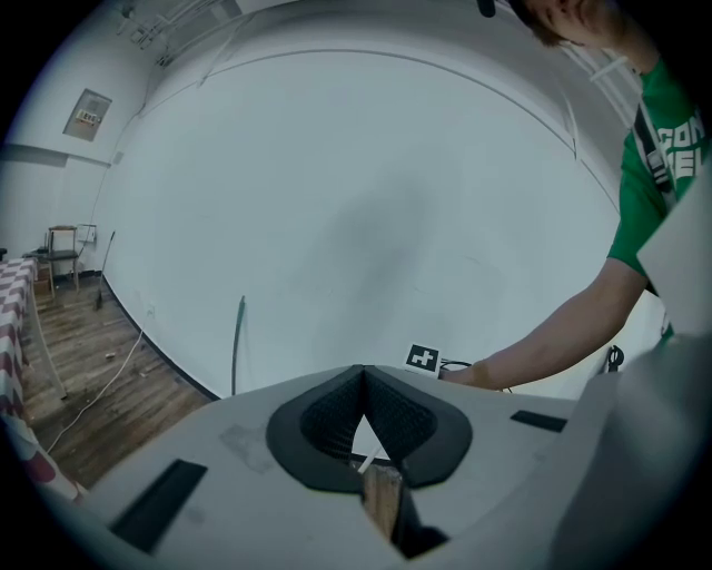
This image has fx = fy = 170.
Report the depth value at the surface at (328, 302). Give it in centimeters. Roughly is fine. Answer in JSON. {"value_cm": 59}
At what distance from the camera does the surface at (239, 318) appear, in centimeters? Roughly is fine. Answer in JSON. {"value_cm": 60}
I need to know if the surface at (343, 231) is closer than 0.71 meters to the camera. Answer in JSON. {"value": true}
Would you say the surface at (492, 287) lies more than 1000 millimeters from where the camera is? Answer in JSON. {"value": false}
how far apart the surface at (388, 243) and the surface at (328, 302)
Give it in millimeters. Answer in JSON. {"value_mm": 293}
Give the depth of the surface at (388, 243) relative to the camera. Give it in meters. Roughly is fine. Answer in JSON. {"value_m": 0.55}
